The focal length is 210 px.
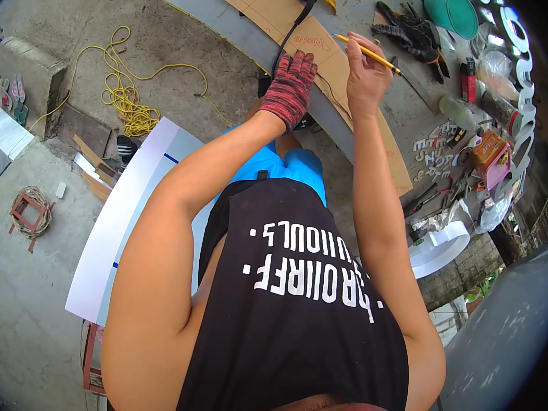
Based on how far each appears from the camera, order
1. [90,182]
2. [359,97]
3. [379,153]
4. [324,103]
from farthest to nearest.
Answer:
1. [90,182]
2. [324,103]
3. [379,153]
4. [359,97]

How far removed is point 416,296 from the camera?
23.2cm

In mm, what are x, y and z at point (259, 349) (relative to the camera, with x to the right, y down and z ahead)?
(-9, 126, 153)

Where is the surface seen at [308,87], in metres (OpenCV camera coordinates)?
(0.076, -0.245, 0.385)

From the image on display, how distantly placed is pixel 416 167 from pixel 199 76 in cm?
118.5

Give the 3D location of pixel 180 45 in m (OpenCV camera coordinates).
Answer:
(-0.493, -0.902, 0.836)

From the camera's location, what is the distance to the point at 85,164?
936 millimetres

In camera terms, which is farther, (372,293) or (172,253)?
(372,293)

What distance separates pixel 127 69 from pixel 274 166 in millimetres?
1187

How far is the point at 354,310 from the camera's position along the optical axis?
196 millimetres

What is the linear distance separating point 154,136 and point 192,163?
1.022m

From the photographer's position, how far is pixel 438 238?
0.935 m

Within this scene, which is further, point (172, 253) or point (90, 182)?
point (90, 182)

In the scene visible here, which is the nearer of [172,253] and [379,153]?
[172,253]

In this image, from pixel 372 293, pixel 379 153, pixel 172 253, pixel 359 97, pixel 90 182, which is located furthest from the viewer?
pixel 90 182

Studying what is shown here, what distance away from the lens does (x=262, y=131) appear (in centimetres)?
35.3

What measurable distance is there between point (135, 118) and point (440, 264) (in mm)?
2525

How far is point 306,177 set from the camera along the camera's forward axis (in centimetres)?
58.9

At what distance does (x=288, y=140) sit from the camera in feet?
3.661

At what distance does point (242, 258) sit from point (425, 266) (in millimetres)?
1640

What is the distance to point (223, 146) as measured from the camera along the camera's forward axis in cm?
32.3

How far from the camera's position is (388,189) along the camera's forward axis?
32.6 cm

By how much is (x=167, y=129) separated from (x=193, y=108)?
0.217 metres
